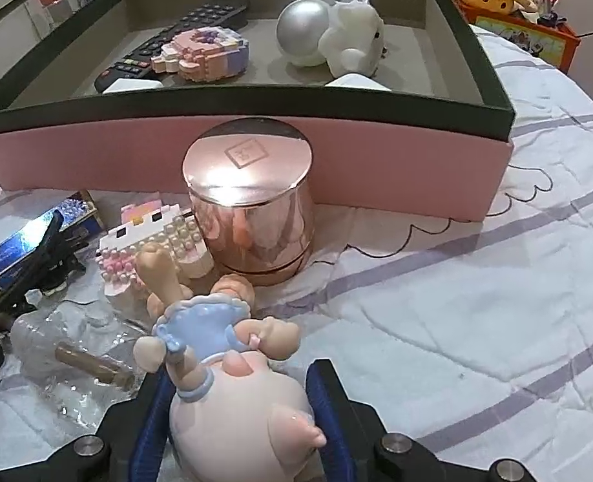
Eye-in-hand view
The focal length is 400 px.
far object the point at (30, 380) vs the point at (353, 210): The point at (353, 210)
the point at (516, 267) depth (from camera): 0.155 m
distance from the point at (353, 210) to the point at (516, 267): 0.078 m
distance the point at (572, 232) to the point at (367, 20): 0.156 m
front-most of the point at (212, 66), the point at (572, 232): The point at (572, 232)
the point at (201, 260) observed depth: 0.139 m
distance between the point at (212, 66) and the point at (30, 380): 0.202 m
